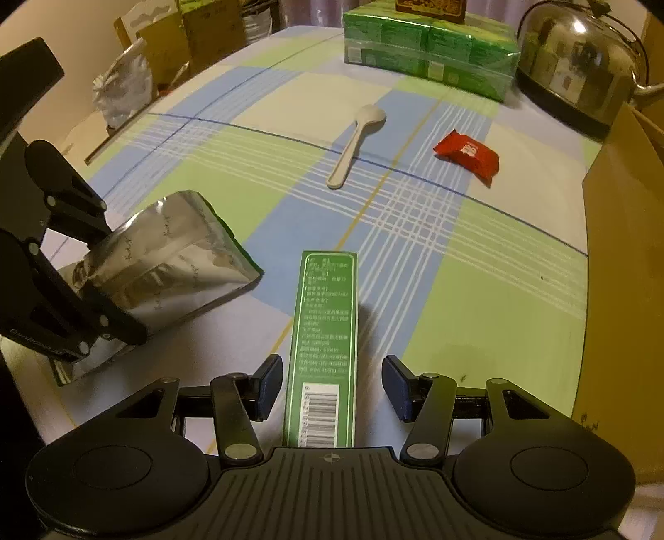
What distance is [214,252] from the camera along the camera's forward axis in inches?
7.44

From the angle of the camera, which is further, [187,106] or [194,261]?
[187,106]

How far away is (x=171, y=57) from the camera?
0.81 m

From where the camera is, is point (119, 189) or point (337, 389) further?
point (119, 189)

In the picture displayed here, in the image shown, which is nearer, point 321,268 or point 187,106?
point 321,268

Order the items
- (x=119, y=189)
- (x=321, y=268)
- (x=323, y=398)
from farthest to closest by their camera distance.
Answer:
(x=119, y=189) > (x=321, y=268) > (x=323, y=398)

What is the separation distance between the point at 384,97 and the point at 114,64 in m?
1.03

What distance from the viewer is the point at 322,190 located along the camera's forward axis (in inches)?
10.56

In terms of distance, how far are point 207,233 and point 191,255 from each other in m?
0.02

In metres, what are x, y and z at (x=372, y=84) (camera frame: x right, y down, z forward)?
(0.061, -0.289, 0.371)

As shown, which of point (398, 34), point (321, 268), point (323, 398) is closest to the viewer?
point (323, 398)

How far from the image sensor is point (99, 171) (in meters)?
0.32

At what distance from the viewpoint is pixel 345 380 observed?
4.49 inches

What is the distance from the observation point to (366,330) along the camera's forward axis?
203 mm

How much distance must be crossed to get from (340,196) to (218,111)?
9.66 inches

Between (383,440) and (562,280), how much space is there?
199 mm

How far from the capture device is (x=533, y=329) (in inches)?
7.66

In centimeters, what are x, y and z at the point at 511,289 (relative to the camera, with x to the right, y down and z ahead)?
(14.1, 0.1, 21.2)

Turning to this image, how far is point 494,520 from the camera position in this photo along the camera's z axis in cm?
3.5

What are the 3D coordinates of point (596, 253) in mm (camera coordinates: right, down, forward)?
(242, -32, 205)

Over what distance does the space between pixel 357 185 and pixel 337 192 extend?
0.068 ft

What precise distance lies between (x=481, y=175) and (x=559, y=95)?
0.924ft

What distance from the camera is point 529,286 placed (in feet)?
0.70
